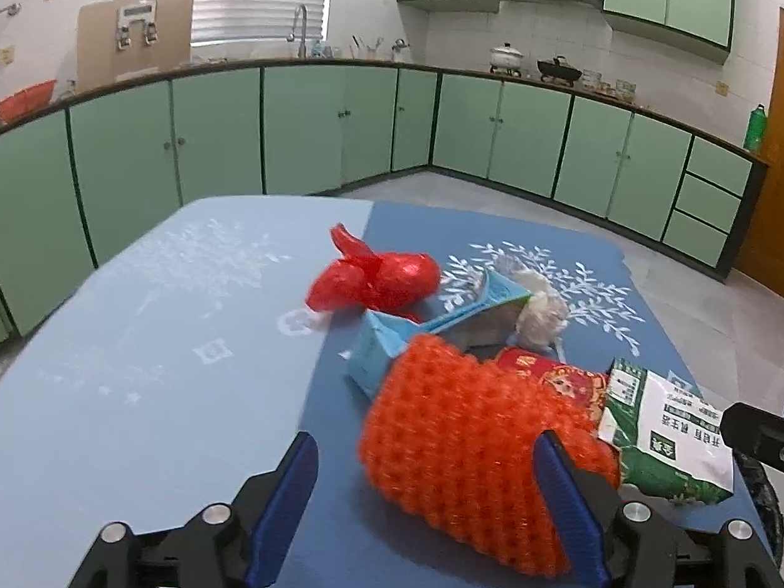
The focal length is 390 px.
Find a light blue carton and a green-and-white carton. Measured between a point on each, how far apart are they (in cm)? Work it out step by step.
Light blue carton: at (482, 322), depth ≈ 23.1 cm
Green-and-white carton: at (663, 433), depth ≈ 13.7 cm
Gap across the image ≈ 8.3 cm
Depth gap = 23.1 − 13.7 = 9.4 cm
Straight-line distance = √(gap across the image² + depth gap²) = √(8.3² + 9.4²) = 12.5 cm
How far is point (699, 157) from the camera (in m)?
1.503
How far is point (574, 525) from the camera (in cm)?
7.7
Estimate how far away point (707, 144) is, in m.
1.432
